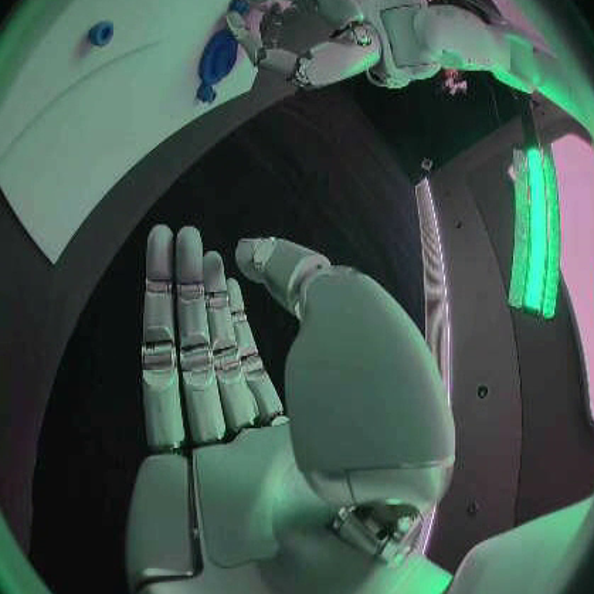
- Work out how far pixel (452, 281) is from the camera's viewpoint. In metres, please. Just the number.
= 1.712
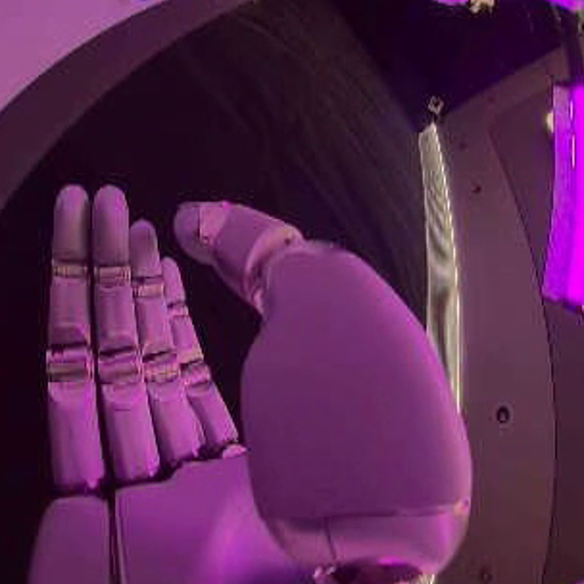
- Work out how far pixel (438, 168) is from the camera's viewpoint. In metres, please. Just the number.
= 2.591
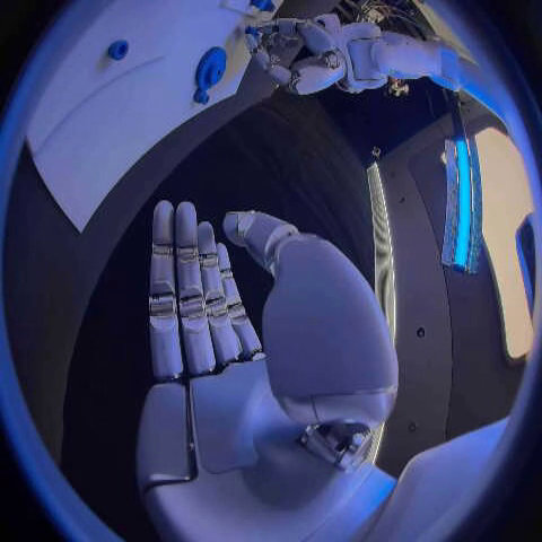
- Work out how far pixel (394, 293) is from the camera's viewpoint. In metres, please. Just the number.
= 1.466
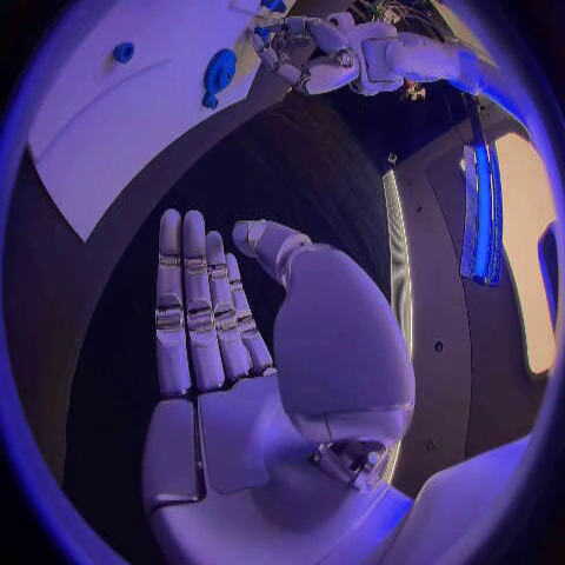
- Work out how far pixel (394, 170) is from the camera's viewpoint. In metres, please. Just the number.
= 2.354
